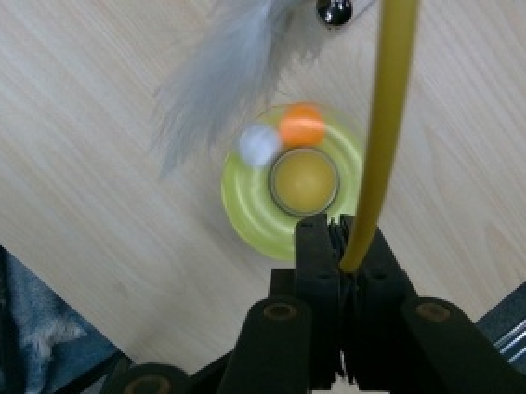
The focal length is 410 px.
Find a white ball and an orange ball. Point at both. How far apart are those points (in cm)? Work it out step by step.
White ball: at (259, 144), depth ≈ 20.5 cm
Orange ball: at (300, 125), depth ≈ 20.4 cm
Difference across the image ≈ 2.3 cm
Depth difference = 20.5 - 20.4 = 0.1 cm
Total distance = sqrt(difference across the image^2 + depth difference^2) = sqrt(2.3^2 + 0.1^2) = 2.3 cm
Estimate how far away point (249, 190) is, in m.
0.21
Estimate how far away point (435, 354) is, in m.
0.06
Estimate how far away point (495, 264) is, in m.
0.30
